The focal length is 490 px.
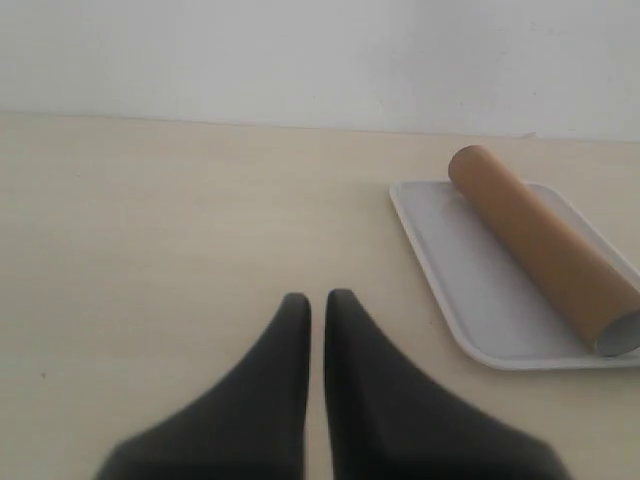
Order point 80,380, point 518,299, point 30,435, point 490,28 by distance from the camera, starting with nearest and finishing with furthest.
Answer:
point 30,435
point 80,380
point 518,299
point 490,28

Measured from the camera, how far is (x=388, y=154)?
2.031ft

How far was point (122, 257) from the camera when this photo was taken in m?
0.410

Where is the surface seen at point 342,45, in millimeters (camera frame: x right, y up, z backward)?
(30, 211, -604)

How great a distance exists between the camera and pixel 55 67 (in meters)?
0.604

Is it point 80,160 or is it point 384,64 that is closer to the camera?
point 80,160

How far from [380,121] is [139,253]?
1.235 feet

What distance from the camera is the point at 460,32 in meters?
0.603

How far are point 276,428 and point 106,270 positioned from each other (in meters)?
0.372

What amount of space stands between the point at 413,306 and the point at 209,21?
0.411 metres

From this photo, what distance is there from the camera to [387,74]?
628 millimetres

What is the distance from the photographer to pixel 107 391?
30.3 cm

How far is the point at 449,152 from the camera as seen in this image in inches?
25.16

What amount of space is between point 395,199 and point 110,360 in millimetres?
304

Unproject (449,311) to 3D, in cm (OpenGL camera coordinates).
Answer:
(10.1, -7.2, -38.1)

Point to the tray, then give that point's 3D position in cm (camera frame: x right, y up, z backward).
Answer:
[456,259], at (12.3, -3.7, -43.7)

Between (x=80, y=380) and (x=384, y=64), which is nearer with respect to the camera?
(x=80, y=380)

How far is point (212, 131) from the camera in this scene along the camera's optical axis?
2.079 feet

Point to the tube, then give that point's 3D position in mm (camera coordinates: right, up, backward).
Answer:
(540, 242), at (181, -20, -404)
